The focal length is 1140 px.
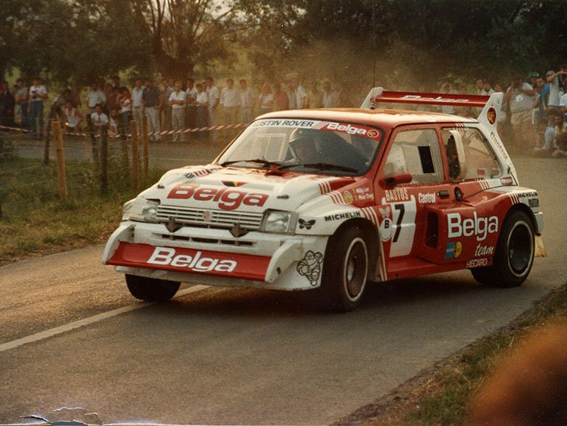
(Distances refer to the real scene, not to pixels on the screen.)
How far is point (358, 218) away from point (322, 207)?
0.37 m

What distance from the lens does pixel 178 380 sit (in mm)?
6508

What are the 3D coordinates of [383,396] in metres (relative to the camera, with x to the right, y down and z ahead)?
(0.56, 1.01, 6.30)

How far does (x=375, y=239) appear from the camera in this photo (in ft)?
29.3

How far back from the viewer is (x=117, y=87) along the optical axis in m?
31.4

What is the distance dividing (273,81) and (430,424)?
31.5 meters

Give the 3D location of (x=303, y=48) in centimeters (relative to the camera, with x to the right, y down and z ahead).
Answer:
(62, -500, 3466)

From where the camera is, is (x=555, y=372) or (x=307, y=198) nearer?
(x=555, y=372)

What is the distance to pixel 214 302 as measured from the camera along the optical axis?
9219 mm

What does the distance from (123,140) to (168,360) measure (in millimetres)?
11786

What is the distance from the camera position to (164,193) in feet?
28.8

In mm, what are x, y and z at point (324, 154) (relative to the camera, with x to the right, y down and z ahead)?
(336, -484, 9359)

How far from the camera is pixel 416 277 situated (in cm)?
1120

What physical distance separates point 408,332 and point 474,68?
24586 millimetres

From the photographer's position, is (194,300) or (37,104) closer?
(194,300)

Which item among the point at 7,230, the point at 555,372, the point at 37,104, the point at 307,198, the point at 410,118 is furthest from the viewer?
the point at 37,104

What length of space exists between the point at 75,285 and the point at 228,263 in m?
2.32

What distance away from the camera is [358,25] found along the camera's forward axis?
3325 cm

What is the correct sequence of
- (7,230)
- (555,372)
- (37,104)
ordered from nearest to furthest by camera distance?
(555,372)
(7,230)
(37,104)

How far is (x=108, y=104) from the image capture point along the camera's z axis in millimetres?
31422

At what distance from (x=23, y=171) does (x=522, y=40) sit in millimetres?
14891

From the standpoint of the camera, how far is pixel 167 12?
3603 cm

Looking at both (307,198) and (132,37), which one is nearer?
(307,198)
